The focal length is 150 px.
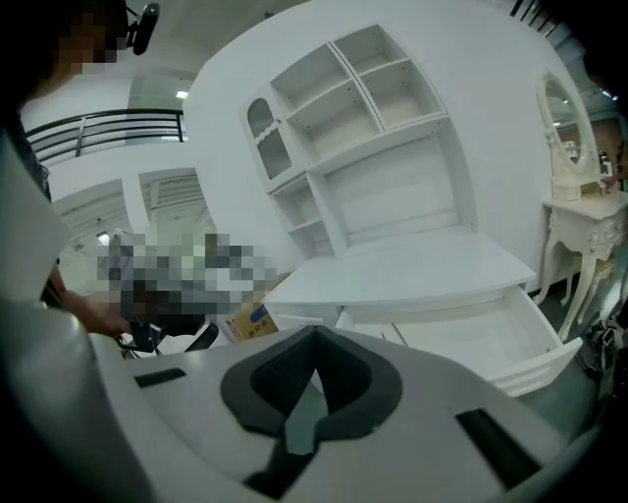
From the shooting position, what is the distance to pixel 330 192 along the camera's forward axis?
2.957ft

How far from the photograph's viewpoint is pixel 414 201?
2.380 ft

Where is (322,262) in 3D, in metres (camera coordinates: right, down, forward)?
(0.042, 0.064, 0.887)

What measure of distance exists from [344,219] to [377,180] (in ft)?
1.053

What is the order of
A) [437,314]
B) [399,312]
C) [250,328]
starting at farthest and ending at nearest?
[250,328] → [399,312] → [437,314]

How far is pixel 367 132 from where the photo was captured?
68.7 cm

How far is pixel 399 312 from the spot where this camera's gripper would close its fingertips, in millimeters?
494

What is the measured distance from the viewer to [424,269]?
42.7 cm

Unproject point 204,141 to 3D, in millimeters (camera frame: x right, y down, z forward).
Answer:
(-1359, -1353, 1311)

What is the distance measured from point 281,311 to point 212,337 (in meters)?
0.639

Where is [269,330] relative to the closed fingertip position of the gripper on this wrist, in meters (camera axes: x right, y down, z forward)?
(-0.315, 0.496, 0.837)

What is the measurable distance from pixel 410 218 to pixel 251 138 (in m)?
1.080

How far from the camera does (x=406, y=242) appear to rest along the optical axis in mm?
692

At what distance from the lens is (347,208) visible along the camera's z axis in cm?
93.1

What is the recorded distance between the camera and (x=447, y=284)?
31.7cm

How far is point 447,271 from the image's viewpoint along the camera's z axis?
36.0 centimetres

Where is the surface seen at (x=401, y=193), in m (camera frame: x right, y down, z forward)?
(0.494, -0.338, 0.744)

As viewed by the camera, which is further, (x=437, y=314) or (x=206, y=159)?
(x=206, y=159)

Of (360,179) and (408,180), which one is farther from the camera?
(360,179)

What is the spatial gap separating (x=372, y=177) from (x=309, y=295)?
0.741m

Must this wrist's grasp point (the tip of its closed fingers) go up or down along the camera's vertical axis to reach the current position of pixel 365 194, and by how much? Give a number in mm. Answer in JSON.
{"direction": "up", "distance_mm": 408}

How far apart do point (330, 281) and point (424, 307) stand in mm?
368

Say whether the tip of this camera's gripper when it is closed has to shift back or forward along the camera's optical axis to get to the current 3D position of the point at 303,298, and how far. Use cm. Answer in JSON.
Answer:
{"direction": "forward", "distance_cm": 45.8}

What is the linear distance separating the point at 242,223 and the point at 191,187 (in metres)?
1.997

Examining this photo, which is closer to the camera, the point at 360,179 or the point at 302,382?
the point at 302,382

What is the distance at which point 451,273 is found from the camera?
34.3 centimetres

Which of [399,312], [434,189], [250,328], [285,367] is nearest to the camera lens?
[285,367]
